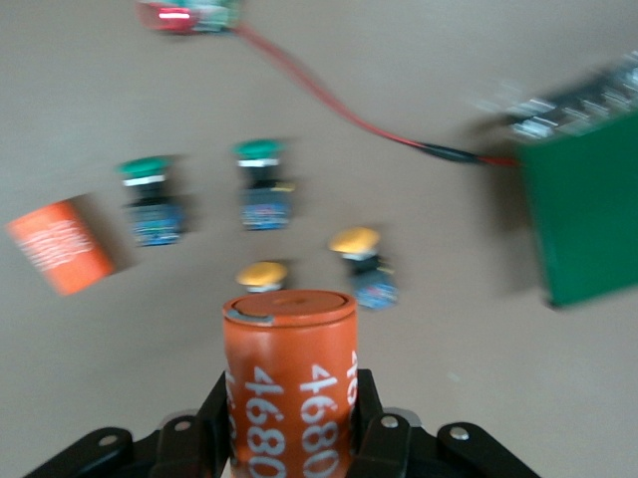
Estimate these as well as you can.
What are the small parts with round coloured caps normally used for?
They are push buttons, normally pressed to send a signal to an electronic circuit.
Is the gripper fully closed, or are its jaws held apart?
The gripper is partly open, with its jaws held apart around an object.
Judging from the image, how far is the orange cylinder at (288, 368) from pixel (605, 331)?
~45.4 cm
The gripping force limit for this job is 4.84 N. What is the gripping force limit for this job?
4.84 N
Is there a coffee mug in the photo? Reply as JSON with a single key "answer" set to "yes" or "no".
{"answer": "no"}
